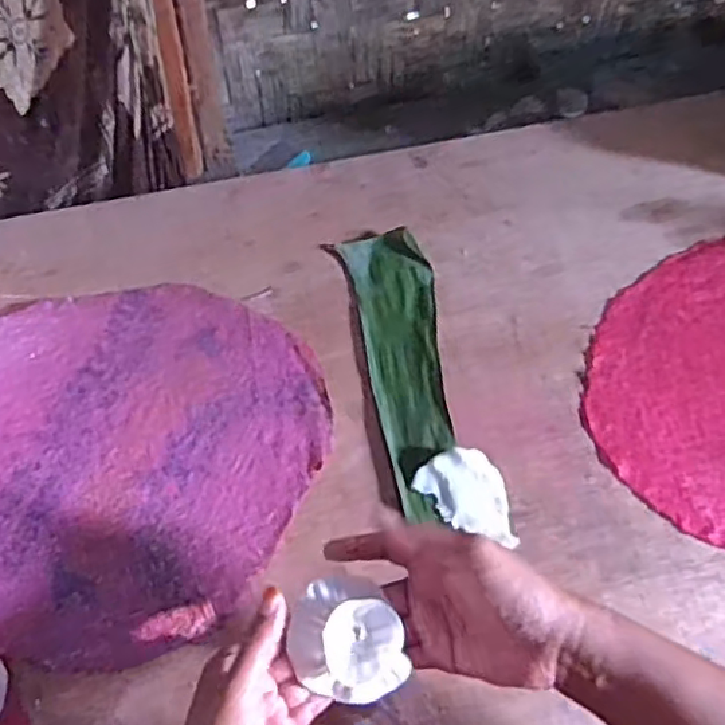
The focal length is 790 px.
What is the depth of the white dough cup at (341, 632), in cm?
46.5
